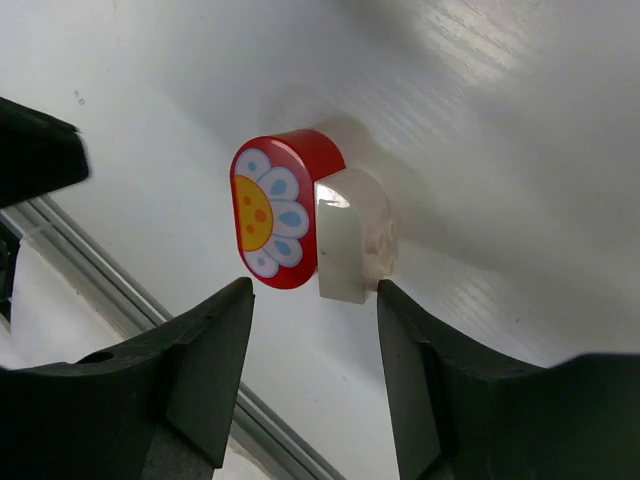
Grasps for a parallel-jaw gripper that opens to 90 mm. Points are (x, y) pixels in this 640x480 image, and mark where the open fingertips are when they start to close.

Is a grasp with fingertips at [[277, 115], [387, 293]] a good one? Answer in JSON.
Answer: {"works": true}

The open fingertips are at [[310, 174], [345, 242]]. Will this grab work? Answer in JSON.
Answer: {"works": false, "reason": "too_narrow"}

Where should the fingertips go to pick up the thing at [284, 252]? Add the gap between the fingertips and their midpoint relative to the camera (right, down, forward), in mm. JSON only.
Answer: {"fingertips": [[274, 117], [380, 297]], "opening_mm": 90, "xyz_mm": [0, -12, 169]}

